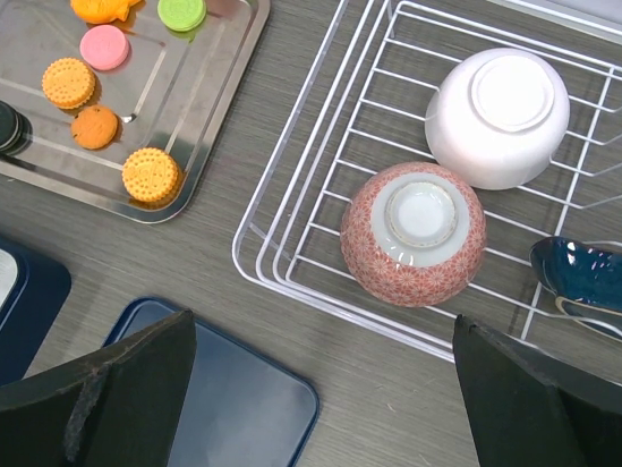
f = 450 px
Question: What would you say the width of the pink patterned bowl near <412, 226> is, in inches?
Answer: 4.1 in

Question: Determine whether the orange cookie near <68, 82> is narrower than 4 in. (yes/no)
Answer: yes

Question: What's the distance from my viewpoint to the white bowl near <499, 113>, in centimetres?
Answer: 31.6 cm

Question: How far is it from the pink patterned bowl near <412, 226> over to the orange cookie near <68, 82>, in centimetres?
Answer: 34.7 cm

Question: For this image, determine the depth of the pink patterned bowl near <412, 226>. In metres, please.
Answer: 0.303 m

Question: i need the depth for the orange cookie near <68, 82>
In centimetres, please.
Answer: 40.6 cm

